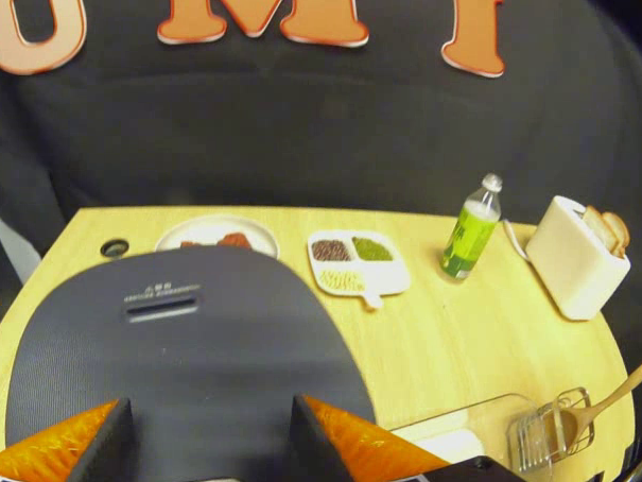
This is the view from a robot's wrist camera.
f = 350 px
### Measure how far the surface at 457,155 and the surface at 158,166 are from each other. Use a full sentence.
A straight line from the surface at 457,155 to the surface at 158,166 would be 63.8 cm long.

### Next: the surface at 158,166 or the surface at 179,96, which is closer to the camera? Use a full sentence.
Measured from the camera, the closer of the surface at 158,166 and the surface at 179,96 is the surface at 179,96.

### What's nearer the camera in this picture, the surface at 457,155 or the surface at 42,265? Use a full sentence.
In the comparison between the surface at 457,155 and the surface at 42,265, the closer to the camera is the surface at 42,265.

